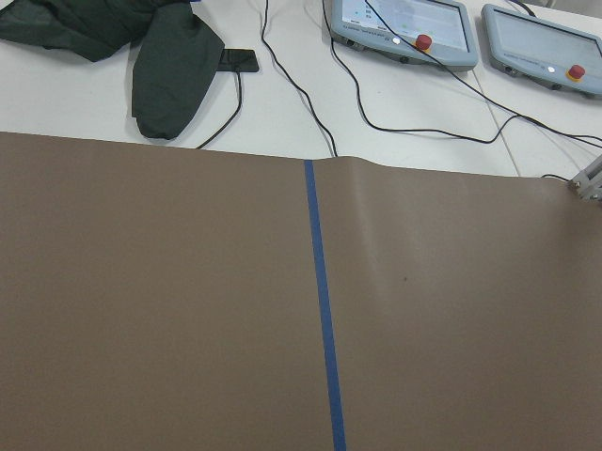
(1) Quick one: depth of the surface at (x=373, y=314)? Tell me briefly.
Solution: I'd say 42.0 cm.
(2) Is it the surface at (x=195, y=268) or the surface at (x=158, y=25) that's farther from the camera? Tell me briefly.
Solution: The surface at (x=158, y=25) is the farther one.
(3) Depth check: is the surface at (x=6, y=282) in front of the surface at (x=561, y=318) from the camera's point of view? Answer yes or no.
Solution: Yes.
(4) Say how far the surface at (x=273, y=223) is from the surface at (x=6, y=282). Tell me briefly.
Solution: Looks like 23.9 cm.
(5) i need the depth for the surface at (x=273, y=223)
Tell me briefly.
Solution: It's about 45.0 cm away.
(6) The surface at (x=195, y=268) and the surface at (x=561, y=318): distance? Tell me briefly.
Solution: Looks like 38.6 cm.
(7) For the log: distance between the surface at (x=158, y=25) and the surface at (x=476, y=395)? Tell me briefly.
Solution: roughly 64.9 cm
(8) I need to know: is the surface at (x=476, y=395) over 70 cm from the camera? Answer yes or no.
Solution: No.
